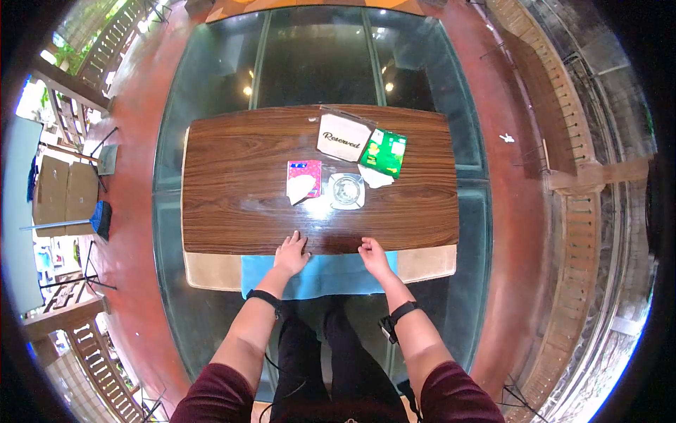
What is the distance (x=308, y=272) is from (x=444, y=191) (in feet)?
2.200

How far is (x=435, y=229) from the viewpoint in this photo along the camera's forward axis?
25.93 inches

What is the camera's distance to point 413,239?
661mm

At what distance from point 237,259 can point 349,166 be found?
0.775 metres

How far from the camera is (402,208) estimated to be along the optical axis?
2.163 feet

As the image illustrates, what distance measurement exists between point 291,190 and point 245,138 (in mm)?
261

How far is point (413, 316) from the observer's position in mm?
363

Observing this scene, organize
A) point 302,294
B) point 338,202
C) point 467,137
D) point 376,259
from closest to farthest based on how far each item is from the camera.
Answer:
point 376,259 → point 338,202 → point 302,294 → point 467,137

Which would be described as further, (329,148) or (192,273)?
(192,273)

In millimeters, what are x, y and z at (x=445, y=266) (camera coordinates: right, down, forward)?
(626, 318, 1062)

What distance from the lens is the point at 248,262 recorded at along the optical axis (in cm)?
91.9

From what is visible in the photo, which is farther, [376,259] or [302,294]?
[302,294]

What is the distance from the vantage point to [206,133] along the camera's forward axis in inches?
25.37

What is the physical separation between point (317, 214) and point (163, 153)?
1130mm

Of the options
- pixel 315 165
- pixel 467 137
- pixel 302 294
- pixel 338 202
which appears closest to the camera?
pixel 315 165

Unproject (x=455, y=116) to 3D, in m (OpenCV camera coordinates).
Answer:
(0.853, -0.654, 1.231)

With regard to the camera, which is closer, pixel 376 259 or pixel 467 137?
pixel 376 259

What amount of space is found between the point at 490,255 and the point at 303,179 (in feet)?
4.152

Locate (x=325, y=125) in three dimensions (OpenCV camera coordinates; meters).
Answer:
(-0.020, -0.221, 0.535)

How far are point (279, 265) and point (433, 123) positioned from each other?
2.205 feet

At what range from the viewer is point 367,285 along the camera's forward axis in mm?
959

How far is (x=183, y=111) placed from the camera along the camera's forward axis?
1.154 meters

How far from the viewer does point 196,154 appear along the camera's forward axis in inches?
24.78
